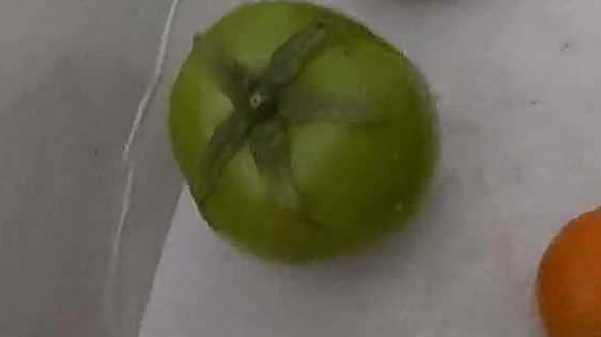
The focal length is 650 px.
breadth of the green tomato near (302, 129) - 6.7 centimeters
